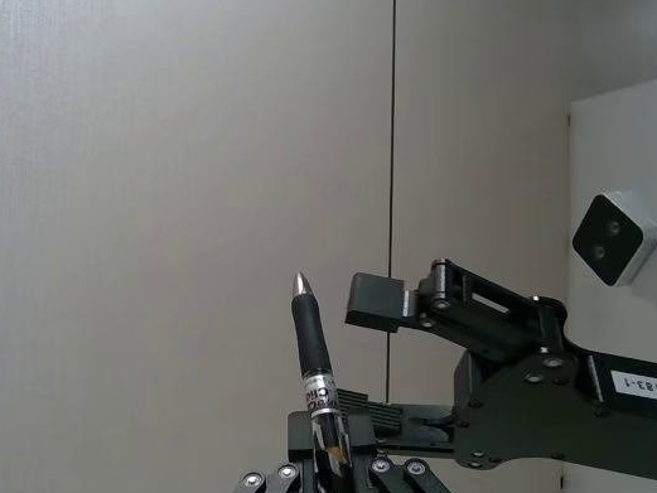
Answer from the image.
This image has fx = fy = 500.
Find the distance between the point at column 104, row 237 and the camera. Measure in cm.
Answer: 33.6 centimeters, roughly.
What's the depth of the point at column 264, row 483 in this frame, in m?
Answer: That's 0.141 meters.
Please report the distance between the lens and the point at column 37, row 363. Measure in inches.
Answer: It's about 12.1 inches away.
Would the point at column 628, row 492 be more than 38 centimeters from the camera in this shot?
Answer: yes
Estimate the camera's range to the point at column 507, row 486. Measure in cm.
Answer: The point at column 507, row 486 sits about 65.8 centimeters away.
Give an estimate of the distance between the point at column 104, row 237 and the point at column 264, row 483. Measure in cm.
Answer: ~24.9 centimeters
